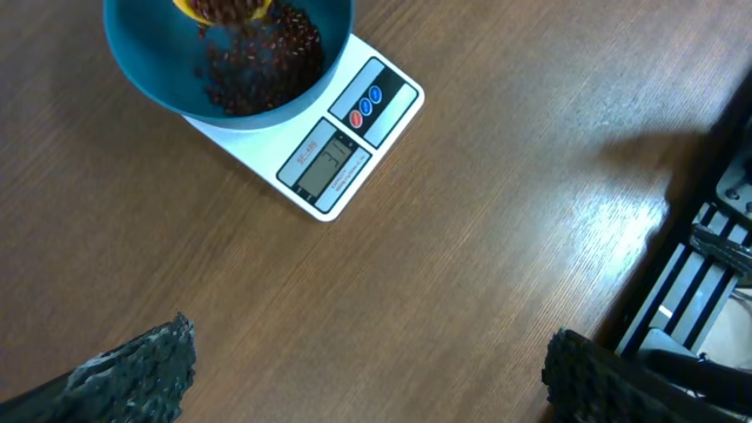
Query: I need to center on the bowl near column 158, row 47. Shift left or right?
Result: left
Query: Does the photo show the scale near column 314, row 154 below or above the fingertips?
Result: above
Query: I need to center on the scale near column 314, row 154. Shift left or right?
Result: left
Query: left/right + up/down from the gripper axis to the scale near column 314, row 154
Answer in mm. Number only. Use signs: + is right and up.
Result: (-54, -28)
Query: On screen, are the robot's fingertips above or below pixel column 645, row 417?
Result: above
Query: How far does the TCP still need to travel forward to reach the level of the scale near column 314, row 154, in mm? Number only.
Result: 247
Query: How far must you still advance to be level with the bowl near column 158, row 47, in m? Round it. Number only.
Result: 0.25
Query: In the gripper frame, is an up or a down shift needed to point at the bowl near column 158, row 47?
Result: up
